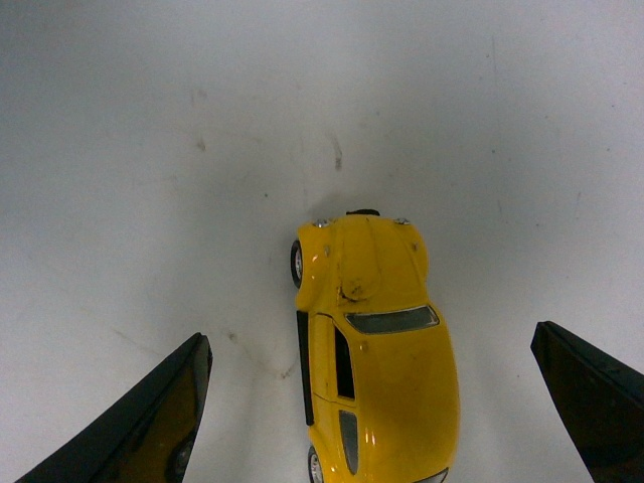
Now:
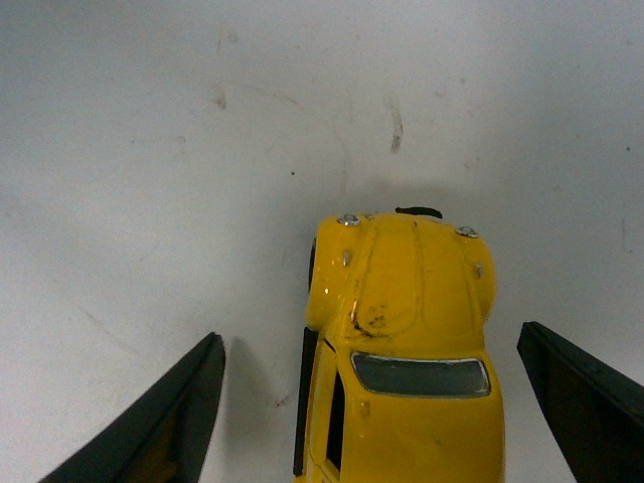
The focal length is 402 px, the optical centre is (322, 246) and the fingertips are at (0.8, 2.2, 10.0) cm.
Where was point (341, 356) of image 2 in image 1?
[337, 318]
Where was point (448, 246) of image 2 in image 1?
[392, 232]
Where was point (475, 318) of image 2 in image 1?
[419, 278]
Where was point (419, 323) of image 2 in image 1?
[384, 287]
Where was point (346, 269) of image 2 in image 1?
[327, 258]
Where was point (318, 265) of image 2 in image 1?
[305, 259]
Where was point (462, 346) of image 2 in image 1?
[414, 298]
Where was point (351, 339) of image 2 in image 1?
[341, 306]
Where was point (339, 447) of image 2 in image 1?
[350, 380]
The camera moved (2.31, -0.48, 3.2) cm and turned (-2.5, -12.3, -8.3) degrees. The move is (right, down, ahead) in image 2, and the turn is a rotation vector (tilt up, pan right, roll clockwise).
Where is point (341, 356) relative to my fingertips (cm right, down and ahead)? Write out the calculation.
Match in image 1: (337, 318)
Lens distortion: small
With the camera's turn undone = (337, 318) rotated by (2.5, 12.3, 8.3) degrees = (415, 310)
Disparity in x = 415 − 341 = 74 px
Pixels from centre = 415 − 322 = 93 px
Depth = (focal length × move right − pixels from centre × move ahead) ÷ disparity = (402 × 2.31 − 93 × 3.2) ÷ 74 = (928.62 − 297.6) ÷ 74 = 631.02 ÷ 74 = 8.5 cm
Right of the camera = (x − centre x) × depth ÷ focal length = (341 − 322) × 8.5 ÷ 402 = 0.4 cm
Down from the camera = (y − centre y) × depth ÷ focal length = (356 − 246) × 8.5 ÷ 402 = 2.3 cm
Offset = (right, down, depth) − fingertips = (0.4, 2.3, 8.5) − (0.8, 2.2, 10.0) = (-0.4, 0.1, -1.5) cm
Would the fingertips close on that exact spot? yes
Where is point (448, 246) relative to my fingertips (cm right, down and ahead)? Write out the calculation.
Match in image 1: (392, 232)
Lens distortion: small
With the camera's turn undone = (392, 232) rotated by (2.5, 12.3, 8.3) degrees = (489, 230)
Disparity in x = 489 − 448 = 41 px
Pixels from centre = 489 − 322 = 167 px
Depth = (focal length × move right − pixels from centre × move ahead) ÷ disparity = (402 × 2.31 − 167 × 3.2) ÷ 41 = (928.62 − 534.4) ÷ 41 = 394.22 ÷ 41 = 9.6 cm
Right of the camera = (x − centre x) × depth ÷ focal length = (448 − 322) × 9.6 ÷ 402 = 3.0 cm
Down from the camera = (y − centre y) × depth ÷ focal length = (246 − 246) × 9.6 ÷ 402 = 0.0 cm
Offset = (right, down, depth) − fingertips = (3.0, 0.0, 9.6) − (0.8, 2.2, 10.0) = (2.2, -2.2, -0.4) cm
Would the fingertips close on that exact spot? no
